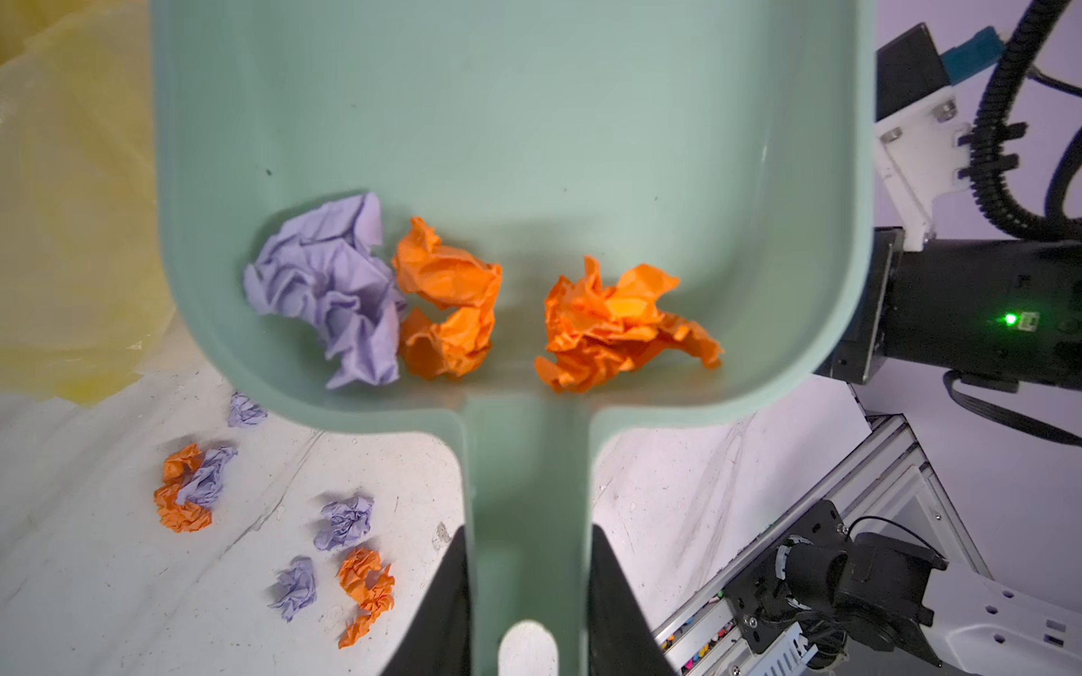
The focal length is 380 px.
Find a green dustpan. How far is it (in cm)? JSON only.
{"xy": [633, 132], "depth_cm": 10.3}
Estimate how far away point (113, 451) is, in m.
0.305
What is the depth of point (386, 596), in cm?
32.6
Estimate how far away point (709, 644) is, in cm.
41.4
